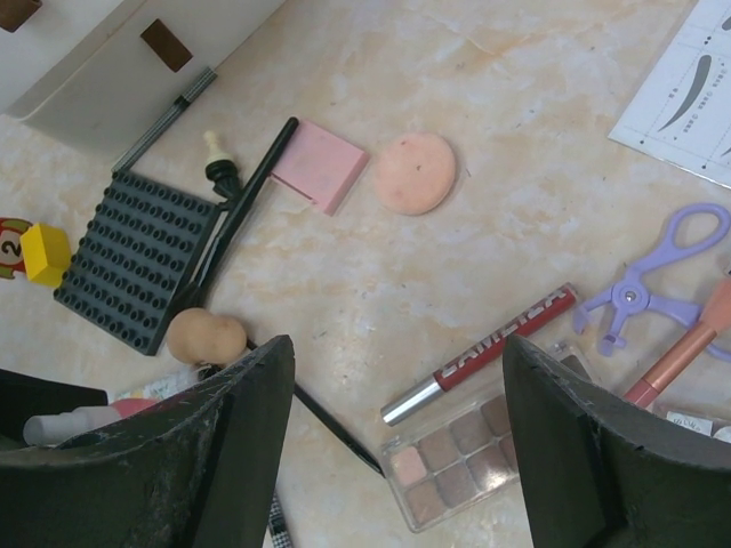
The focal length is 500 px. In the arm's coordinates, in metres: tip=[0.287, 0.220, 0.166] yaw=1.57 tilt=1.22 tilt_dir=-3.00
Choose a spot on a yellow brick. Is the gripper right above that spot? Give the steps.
Yellow brick: pixel (46, 251)
Where the gripper would land: (497, 392)
Offset right in the image ≈ -0.377 m
Offset up in the image ≈ 0.126 m
Image right, in the arm's axes = (cos(yaw), sin(yaw)) = (cos(1.57), sin(1.57)) = (0.001, 1.000)
Image up, in the arm's axes = (-sin(yaw), cos(yaw)) = (-1.000, 0.001)
Move = offset right · image right + offset up · image up = -0.377 · (0.001, 1.000) + 0.126 · (-1.000, 0.001) = (-0.126, -0.377) m
New position = tip + move = (0.287, 0.220) + (-0.126, -0.377) = (0.161, -0.157) m
Distance to move = √((-0.126)² + (-0.377)²) = 0.397 m
Lined up (within 0.02 m)? 0.397 ≥ 0.02, so no
